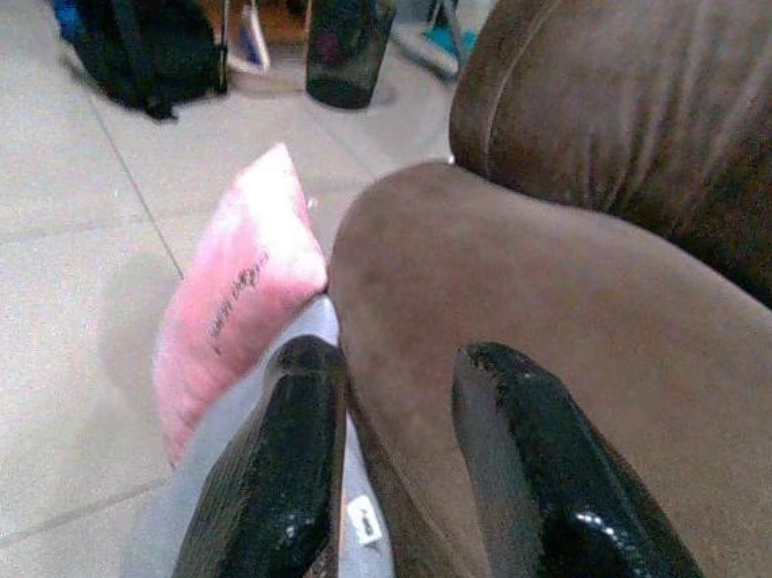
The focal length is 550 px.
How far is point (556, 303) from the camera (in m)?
0.475
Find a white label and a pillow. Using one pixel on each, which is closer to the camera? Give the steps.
White label: at (361, 512), depth ≈ 36.0 cm
Pillow: at (258, 266), depth ≈ 54.4 cm
Depths: 36.0 < 54.4
Closer: white label
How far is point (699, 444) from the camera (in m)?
0.398
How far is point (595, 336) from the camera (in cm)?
45.3
